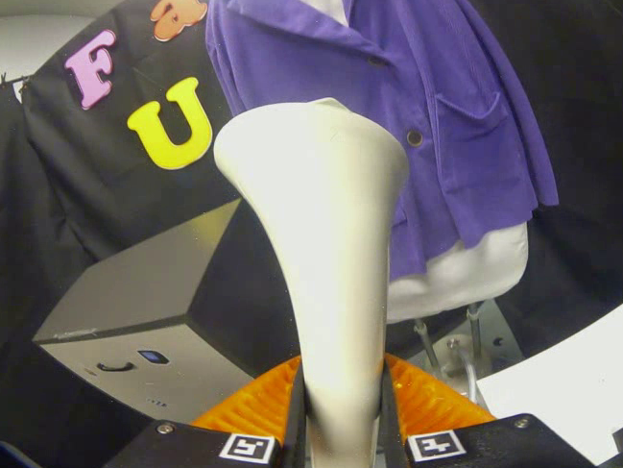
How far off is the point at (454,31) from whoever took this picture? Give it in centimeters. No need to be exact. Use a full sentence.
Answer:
The point at (454,31) lies at roughly 28 cm from the camera.
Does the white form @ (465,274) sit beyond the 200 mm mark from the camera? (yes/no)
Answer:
yes
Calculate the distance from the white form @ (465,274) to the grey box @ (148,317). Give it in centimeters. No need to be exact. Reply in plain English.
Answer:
Straight-line distance, the white form @ (465,274) to the grey box @ (148,317): 45 cm.
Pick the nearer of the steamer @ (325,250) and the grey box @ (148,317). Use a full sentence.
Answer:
Of the steamer @ (325,250) and the grey box @ (148,317), nearest the camera position is the steamer.
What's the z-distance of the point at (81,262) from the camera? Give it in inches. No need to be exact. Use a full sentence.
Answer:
The camera sees the point at (81,262) at a depth of 39 in.
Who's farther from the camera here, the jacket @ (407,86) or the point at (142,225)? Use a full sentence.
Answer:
Comparing how far the jacket @ (407,86) and the point at (142,225) are from the camera, the farther is the point at (142,225).
